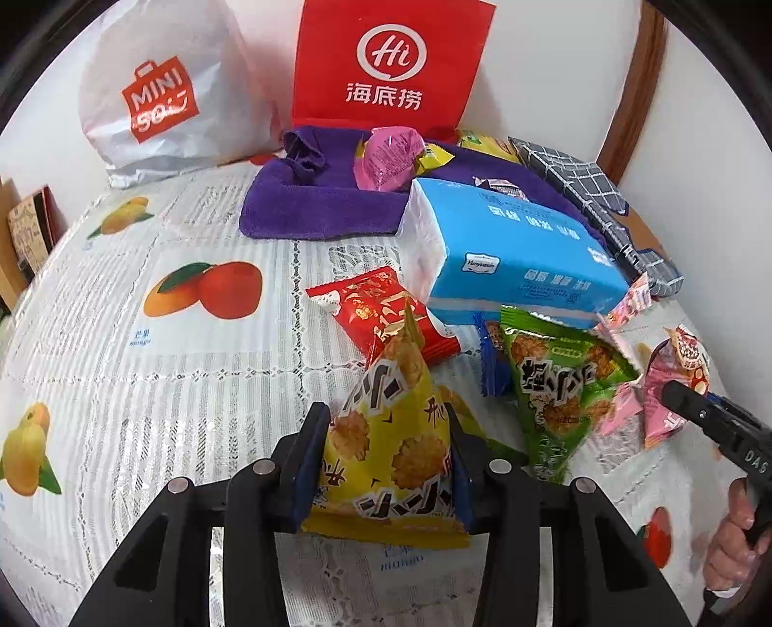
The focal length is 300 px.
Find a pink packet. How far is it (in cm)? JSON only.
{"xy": [384, 162], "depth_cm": 24.2}
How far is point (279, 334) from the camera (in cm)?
15.1
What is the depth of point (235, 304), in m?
0.158
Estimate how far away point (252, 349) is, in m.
0.142
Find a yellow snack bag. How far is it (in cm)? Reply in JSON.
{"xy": [384, 475], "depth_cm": 7.9}
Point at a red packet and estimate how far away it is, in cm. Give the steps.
Location: (365, 303)
Opposite edges: (354, 344), (412, 296)
Size in the image = √((412 − 354)² + (344 − 296)²) = 75 px
True size ≈ 3.8 cm
Depth = focal length × true size ÷ size in the image = 300 × 3.8 ÷ 75 = 15.2 cm
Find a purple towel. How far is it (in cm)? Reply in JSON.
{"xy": [304, 194], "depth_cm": 18.2}
